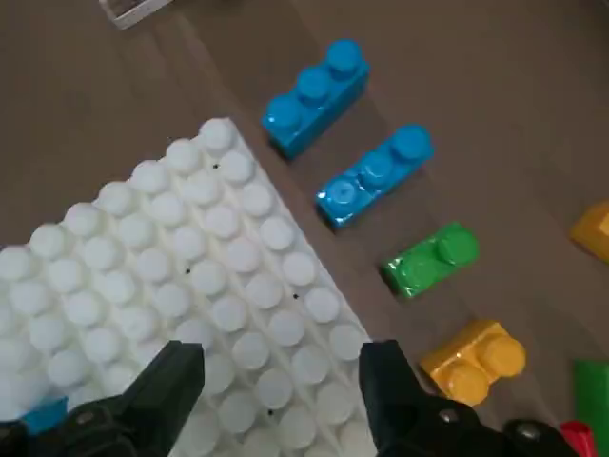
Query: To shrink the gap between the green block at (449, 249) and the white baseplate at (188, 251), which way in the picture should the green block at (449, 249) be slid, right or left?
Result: left
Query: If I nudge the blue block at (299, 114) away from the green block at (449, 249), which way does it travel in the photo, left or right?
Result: left
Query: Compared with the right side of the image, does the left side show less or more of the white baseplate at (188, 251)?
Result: more
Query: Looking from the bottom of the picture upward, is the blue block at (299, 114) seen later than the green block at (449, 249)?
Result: yes
